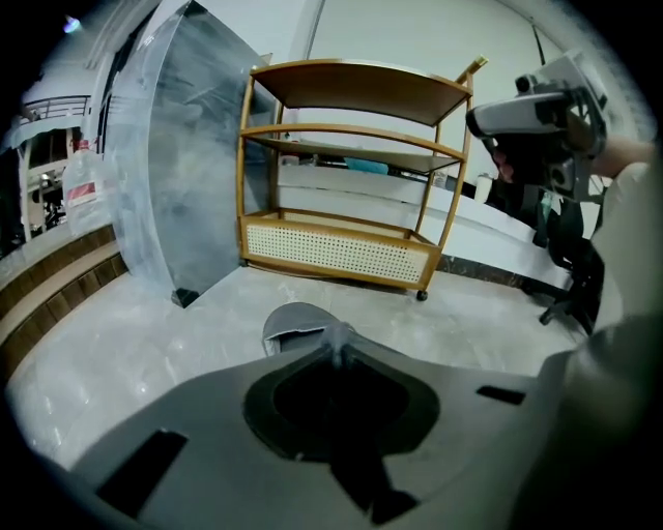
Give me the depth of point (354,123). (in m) 0.62
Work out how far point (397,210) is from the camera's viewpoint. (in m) 0.66
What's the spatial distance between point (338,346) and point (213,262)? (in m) 0.49
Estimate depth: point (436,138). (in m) 0.48
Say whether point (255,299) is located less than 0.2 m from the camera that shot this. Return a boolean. False
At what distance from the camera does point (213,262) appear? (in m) 0.42
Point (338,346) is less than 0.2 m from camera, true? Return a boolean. True
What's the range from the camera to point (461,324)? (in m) 0.40
